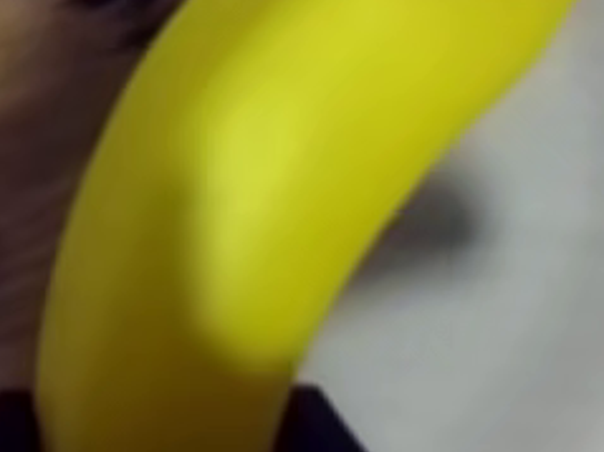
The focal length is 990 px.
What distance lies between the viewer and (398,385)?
231 mm

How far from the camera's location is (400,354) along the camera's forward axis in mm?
229

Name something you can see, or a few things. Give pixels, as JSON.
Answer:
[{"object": "banana", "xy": [253, 231]}]

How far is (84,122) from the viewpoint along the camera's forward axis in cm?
19.9

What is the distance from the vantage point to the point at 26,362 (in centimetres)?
21.5

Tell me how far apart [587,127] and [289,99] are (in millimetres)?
144

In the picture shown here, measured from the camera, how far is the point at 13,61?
0.641 feet

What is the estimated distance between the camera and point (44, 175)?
0.203 m

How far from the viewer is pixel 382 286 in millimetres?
224

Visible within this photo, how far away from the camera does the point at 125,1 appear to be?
192mm

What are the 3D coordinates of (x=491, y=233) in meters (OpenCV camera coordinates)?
(0.044, 0.002, 0.224)

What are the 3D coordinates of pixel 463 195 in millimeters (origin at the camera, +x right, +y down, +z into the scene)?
(37, -7, 221)

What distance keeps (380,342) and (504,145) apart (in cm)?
5.3
